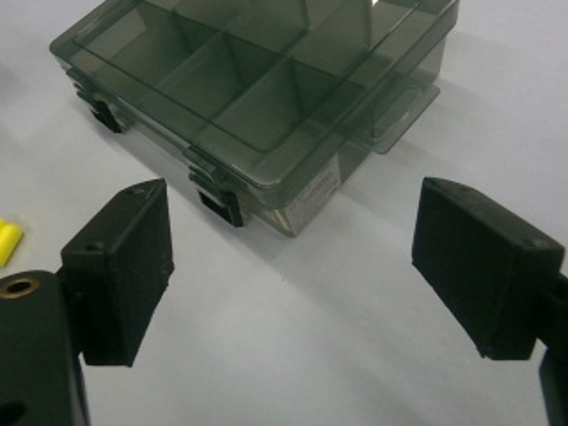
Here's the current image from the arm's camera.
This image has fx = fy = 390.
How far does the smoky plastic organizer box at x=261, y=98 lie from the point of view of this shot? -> 17.2 centimetres.
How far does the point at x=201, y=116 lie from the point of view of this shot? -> 17.2 centimetres.
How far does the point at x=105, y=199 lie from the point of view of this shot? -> 22.0 centimetres.
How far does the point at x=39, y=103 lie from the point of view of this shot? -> 28.6 centimetres.
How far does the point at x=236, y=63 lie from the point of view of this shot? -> 21.9 centimetres.
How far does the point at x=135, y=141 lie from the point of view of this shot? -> 24.1 centimetres.
